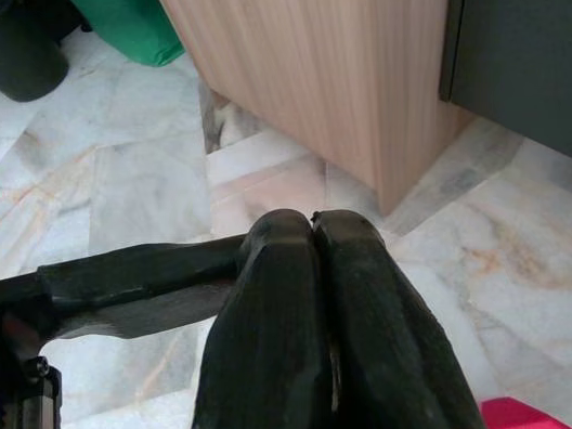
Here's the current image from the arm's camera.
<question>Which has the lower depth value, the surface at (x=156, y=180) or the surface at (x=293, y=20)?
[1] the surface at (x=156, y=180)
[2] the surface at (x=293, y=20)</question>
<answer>[2] the surface at (x=293, y=20)</answer>
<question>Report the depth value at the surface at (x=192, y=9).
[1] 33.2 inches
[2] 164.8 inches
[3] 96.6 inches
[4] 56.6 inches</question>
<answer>[1] 33.2 inches</answer>
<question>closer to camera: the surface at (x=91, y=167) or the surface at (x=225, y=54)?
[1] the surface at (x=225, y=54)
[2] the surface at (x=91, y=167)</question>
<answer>[1] the surface at (x=225, y=54)</answer>
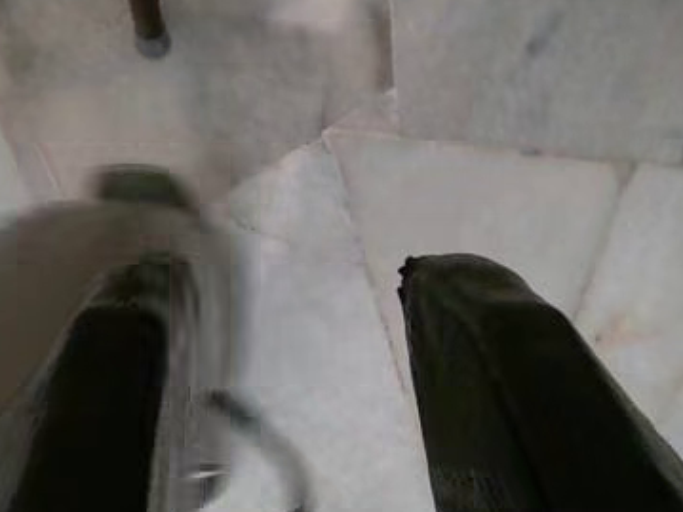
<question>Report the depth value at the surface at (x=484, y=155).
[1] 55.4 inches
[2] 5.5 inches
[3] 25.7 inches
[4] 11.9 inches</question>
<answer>[3] 25.7 inches</answer>
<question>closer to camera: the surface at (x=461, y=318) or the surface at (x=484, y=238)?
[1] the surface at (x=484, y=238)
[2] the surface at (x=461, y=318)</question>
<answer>[2] the surface at (x=461, y=318)</answer>
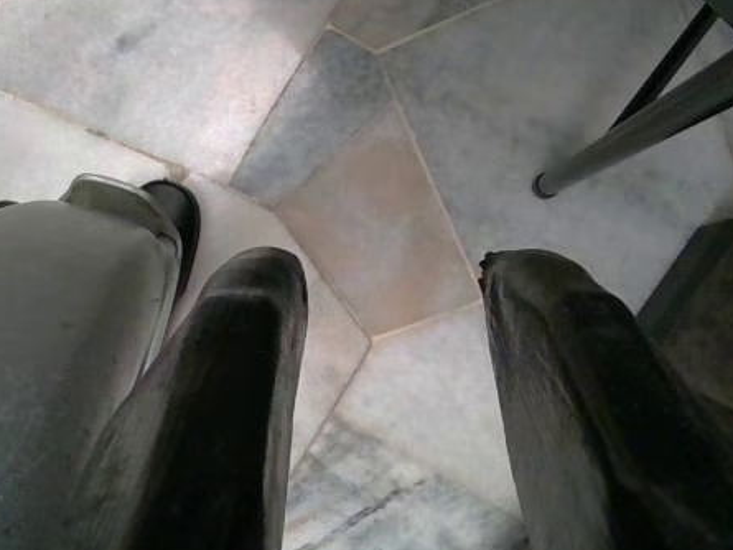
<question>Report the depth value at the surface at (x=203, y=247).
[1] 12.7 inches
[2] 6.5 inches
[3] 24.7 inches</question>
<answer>[3] 24.7 inches</answer>
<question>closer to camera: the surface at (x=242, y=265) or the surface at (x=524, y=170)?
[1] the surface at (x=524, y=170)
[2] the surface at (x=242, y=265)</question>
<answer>[2] the surface at (x=242, y=265)</answer>
